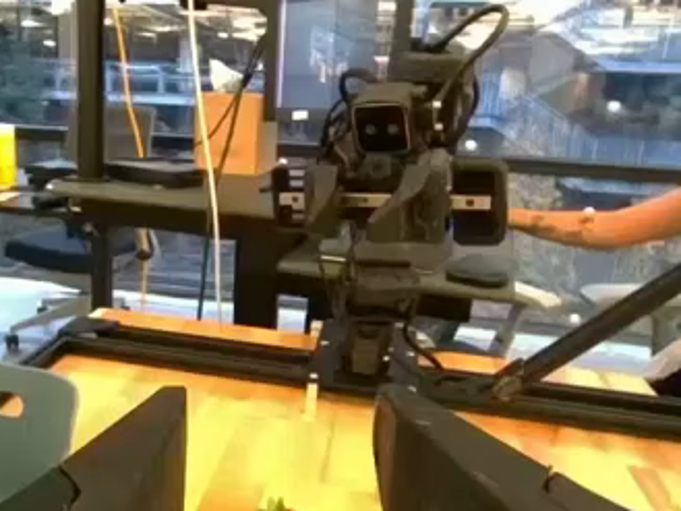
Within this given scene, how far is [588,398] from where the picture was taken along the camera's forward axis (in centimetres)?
79.4

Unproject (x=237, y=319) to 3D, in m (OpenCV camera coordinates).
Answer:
(-0.176, 0.108, 1.116)

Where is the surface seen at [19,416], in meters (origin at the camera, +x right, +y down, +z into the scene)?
(-0.242, 0.122, 0.468)

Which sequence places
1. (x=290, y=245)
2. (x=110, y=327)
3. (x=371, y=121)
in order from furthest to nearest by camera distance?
(x=290, y=245)
(x=110, y=327)
(x=371, y=121)

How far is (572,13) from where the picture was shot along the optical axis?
314.3cm

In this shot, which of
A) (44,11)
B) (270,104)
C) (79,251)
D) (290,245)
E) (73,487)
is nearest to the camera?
(73,487)

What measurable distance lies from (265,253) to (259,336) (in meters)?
0.22

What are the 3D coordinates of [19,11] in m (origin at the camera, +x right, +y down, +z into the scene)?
(-1.574, -1.208, 3.156)

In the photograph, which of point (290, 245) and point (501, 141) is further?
point (501, 141)

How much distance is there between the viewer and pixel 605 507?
0.229ft

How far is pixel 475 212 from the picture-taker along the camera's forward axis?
53.3 cm

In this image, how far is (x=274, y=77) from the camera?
3.179 feet

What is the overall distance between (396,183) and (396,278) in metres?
0.20

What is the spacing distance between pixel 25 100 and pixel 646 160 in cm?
294.7

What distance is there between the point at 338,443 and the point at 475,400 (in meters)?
0.18

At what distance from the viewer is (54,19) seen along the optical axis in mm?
3160

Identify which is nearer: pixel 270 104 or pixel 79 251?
pixel 270 104

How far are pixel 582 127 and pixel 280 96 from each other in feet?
8.39

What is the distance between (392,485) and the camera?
9.6 centimetres

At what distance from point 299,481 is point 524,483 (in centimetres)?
54.3

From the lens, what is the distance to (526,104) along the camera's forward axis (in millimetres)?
3236

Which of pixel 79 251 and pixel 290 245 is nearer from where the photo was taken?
pixel 290 245

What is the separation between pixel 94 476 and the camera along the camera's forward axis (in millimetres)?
69
